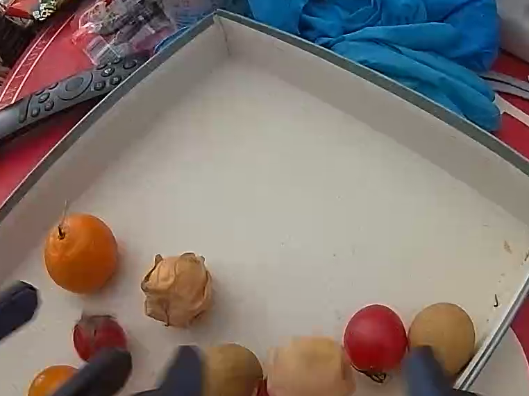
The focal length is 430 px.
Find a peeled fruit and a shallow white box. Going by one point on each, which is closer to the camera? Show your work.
Peeled fruit: at (312, 377), depth ≈ 12.3 cm
Shallow white box: at (300, 157), depth ≈ 20.4 cm
Compare the depths: 12.3 < 20.4
Answer: peeled fruit
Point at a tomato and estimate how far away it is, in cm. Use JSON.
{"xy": [375, 338], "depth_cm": 14.5}
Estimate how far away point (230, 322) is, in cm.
17.3
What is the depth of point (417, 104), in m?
0.174
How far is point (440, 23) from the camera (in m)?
0.184
